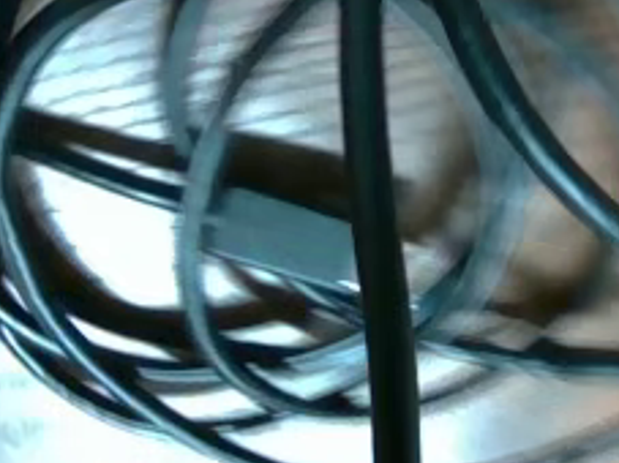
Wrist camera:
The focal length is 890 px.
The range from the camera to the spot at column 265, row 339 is 18.0 centimetres.
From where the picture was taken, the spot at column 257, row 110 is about 15.8 centimetres away.
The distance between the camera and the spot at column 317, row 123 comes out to 16.1 centimetres.
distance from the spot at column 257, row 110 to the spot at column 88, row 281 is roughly 4.5 centimetres
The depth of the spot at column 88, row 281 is 16.9 centimetres.
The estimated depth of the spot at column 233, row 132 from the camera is 15.7 centimetres.
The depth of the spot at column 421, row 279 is 18.0 centimetres.
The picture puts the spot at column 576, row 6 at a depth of 16.0 centimetres.
